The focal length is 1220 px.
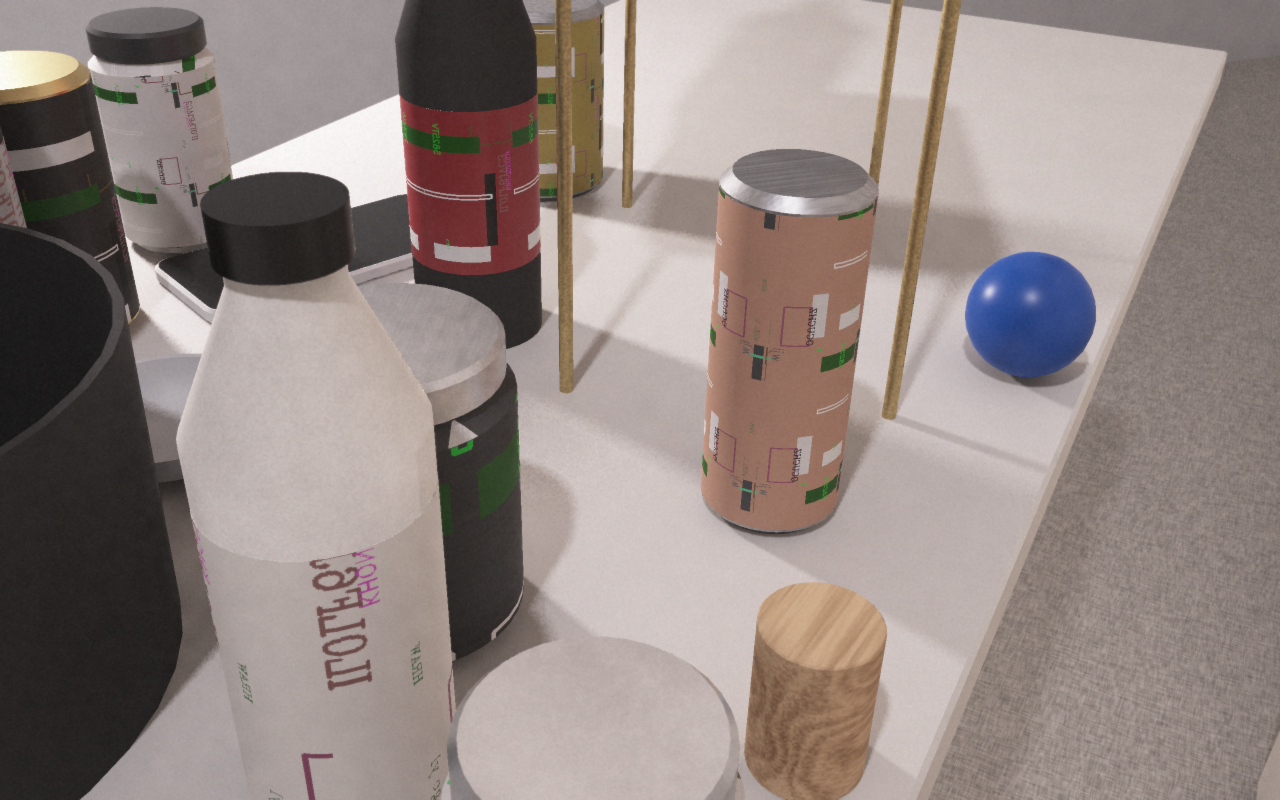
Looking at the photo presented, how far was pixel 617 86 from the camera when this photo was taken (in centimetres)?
92.3

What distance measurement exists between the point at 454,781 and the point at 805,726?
0.130 metres

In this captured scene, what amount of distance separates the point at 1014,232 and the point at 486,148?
33.7 centimetres

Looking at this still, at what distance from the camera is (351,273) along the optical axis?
0.620 metres

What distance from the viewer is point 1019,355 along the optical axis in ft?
1.755

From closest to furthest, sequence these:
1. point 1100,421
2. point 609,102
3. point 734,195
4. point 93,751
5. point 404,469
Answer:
point 404,469
point 93,751
point 734,195
point 609,102
point 1100,421

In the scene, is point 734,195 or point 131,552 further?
point 734,195

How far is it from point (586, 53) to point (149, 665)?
440 mm

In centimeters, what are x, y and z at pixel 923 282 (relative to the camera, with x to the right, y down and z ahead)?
(15.0, -6.2, 64.5)

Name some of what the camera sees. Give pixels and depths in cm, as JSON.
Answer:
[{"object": "bottle", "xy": [316, 508], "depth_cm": 26.1}, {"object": "ball", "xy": [1030, 314], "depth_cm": 52.6}]

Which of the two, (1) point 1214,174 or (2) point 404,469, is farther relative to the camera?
(1) point 1214,174

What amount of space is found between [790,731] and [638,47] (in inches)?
30.80

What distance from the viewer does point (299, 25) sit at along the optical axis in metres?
2.684

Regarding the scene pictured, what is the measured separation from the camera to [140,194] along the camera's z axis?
2.068 ft

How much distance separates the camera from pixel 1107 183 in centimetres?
77.5

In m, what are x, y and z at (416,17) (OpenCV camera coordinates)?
(-0.092, -0.157, 0.500)

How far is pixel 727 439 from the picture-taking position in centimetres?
43.9

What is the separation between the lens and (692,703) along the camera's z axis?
9.82 inches
